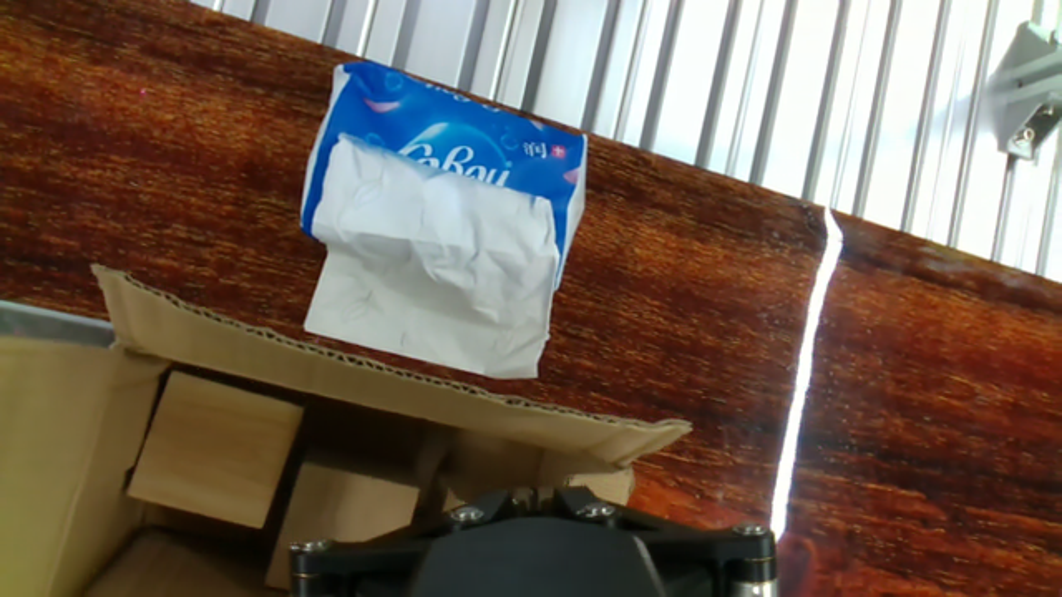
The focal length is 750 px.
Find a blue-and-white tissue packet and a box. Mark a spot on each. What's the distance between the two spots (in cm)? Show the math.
Blue-and-white tissue packet: at (443, 193), depth: about 39.7 cm
Box: at (78, 390), depth: about 26.2 cm
Difference in the image plane: about 14.2 cm
Depth difference = 39.7 - 26.2 = 13.5 cm
Total distance = sqrt(difference in the image plane^2 + depth difference^2) = sqrt(14.2^2 + 13.5^2) = 19.6 cm
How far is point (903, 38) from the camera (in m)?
0.536
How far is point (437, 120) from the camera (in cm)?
40.4
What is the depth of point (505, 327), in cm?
43.8
